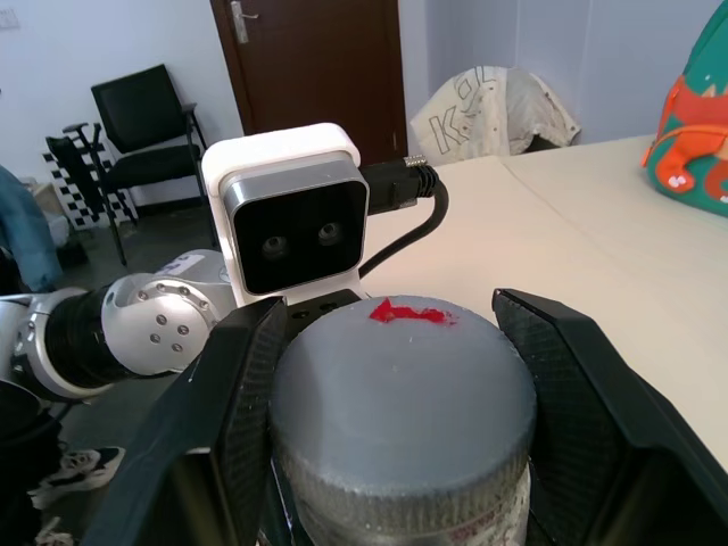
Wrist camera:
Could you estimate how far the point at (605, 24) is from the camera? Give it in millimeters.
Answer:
989mm
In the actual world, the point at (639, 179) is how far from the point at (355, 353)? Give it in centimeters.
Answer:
66.0cm
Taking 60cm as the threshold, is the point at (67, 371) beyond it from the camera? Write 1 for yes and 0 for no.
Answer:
0
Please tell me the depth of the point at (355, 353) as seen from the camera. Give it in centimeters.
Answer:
8.6cm
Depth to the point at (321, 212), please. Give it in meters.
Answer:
0.139m
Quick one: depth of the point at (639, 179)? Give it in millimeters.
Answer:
608mm
